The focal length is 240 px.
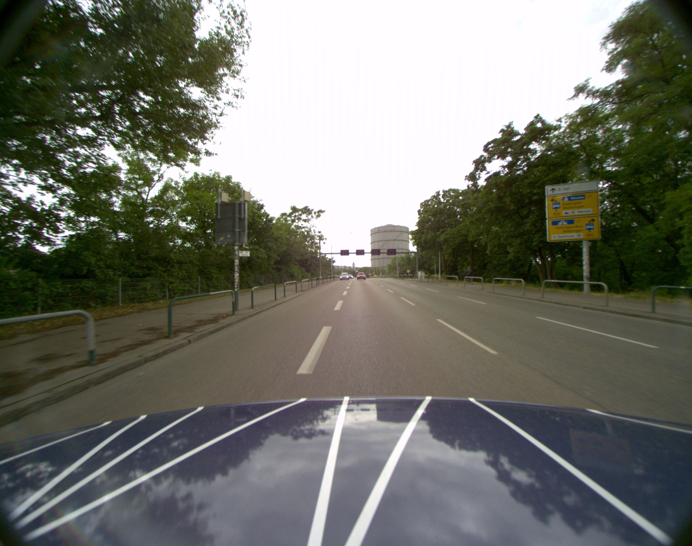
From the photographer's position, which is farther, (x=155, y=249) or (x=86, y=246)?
(x=155, y=249)

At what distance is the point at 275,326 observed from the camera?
7681mm

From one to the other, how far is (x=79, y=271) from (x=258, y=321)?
641 cm

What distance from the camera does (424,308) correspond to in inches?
405

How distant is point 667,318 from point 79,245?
64.2 ft

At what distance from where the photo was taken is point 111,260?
31.0 feet

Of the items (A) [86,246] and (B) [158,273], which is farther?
(B) [158,273]

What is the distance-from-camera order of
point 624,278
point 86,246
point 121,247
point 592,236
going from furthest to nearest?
point 624,278, point 592,236, point 121,247, point 86,246

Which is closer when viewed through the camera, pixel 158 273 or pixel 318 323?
pixel 318 323

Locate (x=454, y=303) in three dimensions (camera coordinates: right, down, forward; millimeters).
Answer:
(5259, 1362, 11884)

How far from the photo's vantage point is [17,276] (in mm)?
7670

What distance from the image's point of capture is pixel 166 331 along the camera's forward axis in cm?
685

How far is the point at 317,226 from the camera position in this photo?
40105 millimetres

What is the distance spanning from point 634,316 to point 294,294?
16403 millimetres

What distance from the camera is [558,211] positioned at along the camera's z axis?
44.4 ft

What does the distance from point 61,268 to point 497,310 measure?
16.6 metres

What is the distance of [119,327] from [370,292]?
1429 centimetres

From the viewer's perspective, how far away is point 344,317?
29.6 ft

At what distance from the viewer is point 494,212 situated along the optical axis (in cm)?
1788

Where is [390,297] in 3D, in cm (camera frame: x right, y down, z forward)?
(265, 133, 1474)

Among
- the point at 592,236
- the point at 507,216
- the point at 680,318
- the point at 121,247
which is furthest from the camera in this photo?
the point at 507,216

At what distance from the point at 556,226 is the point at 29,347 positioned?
68.4ft

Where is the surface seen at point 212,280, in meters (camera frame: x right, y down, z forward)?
(-8.97, 0.35, 16.14)
